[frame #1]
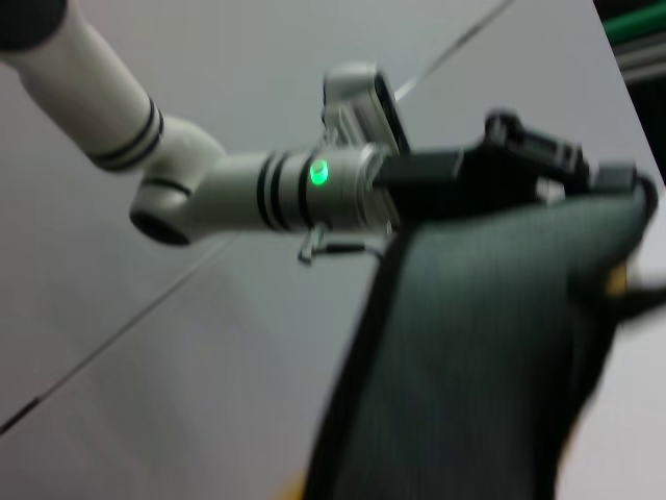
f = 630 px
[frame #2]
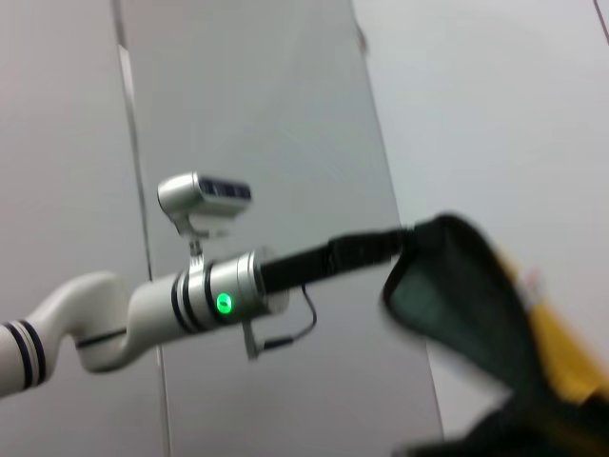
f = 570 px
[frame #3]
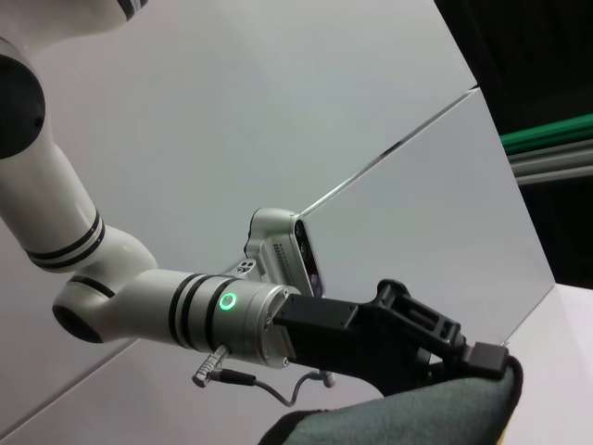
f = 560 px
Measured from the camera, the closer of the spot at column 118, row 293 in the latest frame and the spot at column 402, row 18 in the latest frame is the spot at column 118, row 293 in the latest frame.
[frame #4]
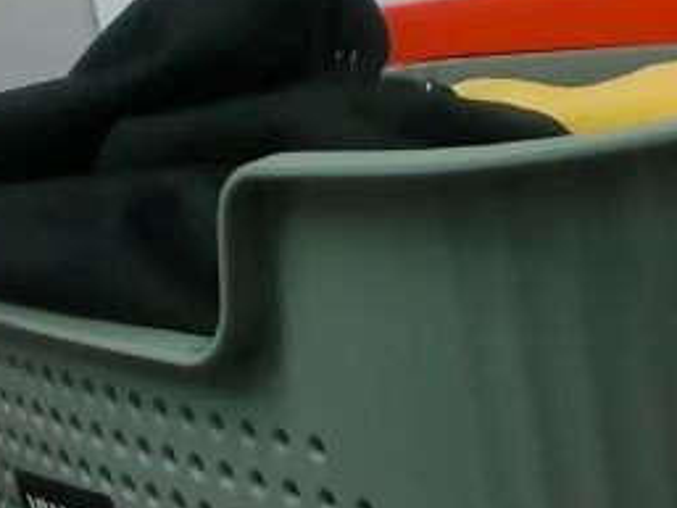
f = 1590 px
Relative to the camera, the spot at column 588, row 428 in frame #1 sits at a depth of 29.9 in.
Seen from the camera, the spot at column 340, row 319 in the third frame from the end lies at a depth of 33.3 in.
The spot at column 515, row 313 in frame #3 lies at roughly 36.8 in from the camera.
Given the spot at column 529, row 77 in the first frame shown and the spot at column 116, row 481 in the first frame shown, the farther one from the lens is the spot at column 529, row 77 in the first frame shown.
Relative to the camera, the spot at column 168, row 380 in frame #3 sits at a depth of 25.4 in.
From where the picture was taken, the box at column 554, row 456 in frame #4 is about 10.1 in away.
